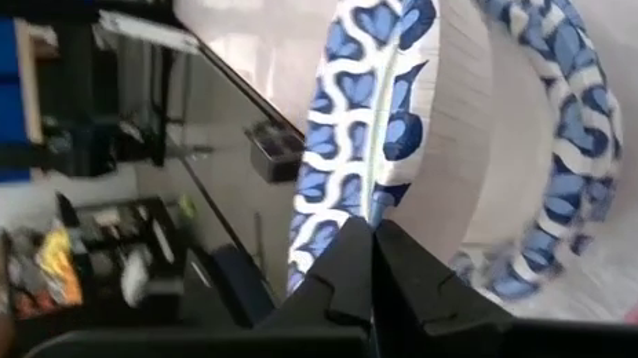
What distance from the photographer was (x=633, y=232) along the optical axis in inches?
7.79

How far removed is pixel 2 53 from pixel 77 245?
115.6cm

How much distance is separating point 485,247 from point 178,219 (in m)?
3.456

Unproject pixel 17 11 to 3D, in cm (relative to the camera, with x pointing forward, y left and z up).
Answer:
(58.8, 40.7, 22.6)

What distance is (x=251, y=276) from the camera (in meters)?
1.393

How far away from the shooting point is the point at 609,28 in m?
0.186

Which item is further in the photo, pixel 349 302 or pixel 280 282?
pixel 280 282

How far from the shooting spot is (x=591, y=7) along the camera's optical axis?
0.191 meters

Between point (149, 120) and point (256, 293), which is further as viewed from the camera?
point (256, 293)

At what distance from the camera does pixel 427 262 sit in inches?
3.10

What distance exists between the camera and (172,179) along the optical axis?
3.574 meters

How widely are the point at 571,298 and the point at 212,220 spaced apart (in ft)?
9.353

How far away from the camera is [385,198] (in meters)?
0.100

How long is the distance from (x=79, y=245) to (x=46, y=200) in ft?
3.340

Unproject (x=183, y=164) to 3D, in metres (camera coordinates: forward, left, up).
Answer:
(3.332, 1.009, 0.109)

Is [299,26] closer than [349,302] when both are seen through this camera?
No

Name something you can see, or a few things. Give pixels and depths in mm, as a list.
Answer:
- blue-patterned bowl [374, 209]: 102 mm
- patterned bowl [564, 119]: 174 mm

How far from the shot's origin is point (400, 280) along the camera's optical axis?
72mm
